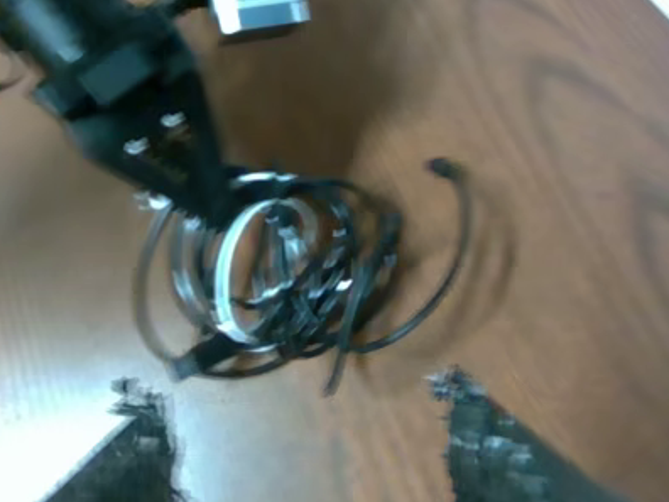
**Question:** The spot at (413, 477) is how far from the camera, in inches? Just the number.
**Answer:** 12.2

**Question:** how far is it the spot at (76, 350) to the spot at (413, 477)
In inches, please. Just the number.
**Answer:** 8.7

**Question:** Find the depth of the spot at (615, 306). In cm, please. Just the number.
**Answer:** 33.6

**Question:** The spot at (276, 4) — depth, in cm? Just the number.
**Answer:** 26.3

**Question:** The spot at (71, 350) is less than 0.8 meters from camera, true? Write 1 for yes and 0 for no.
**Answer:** 1

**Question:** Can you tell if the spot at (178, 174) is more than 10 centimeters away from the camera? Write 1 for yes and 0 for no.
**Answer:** 1

